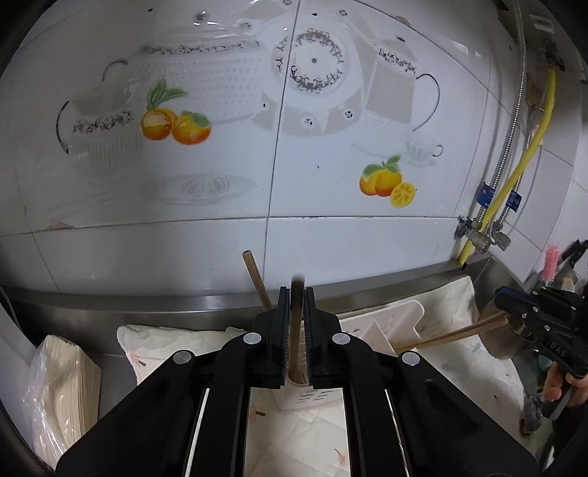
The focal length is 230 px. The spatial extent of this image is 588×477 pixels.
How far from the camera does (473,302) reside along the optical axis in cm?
45.4

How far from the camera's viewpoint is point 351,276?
33.0 cm

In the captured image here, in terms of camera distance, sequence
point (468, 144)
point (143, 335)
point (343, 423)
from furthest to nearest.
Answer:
point (468, 144) > point (343, 423) > point (143, 335)

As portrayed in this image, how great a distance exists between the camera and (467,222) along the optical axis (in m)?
0.35

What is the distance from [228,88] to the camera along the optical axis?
0.15 metres

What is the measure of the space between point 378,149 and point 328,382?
0.23 metres

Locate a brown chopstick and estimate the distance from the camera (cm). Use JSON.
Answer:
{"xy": [296, 323], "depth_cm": 11.6}

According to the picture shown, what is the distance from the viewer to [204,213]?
0.21m

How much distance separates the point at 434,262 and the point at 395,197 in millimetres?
224

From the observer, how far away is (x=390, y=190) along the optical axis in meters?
0.26

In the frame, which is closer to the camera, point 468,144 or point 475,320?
point 468,144

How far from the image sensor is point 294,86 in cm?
16.6

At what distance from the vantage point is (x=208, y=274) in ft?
0.83

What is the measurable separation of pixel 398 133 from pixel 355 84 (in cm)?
7.8

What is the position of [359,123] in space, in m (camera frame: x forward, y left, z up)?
(0.202, -0.064, 0.115)

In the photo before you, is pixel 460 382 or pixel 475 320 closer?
pixel 460 382

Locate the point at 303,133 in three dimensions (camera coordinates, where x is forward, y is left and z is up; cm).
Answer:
(19.4, -0.7, 9.6)

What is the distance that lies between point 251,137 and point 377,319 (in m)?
0.25
